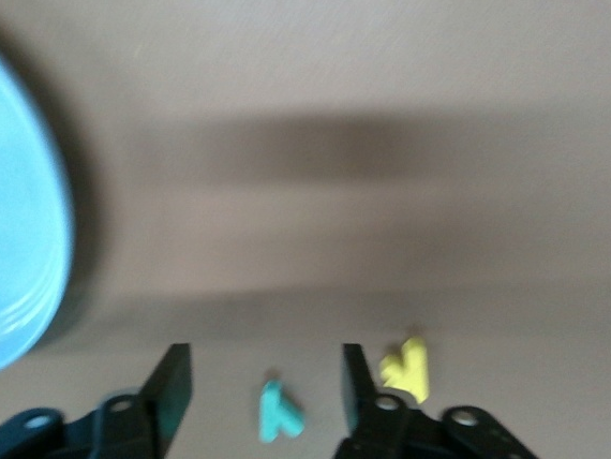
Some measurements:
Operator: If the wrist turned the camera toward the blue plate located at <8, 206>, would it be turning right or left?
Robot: left
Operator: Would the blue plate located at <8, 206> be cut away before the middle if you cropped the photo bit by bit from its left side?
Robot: yes
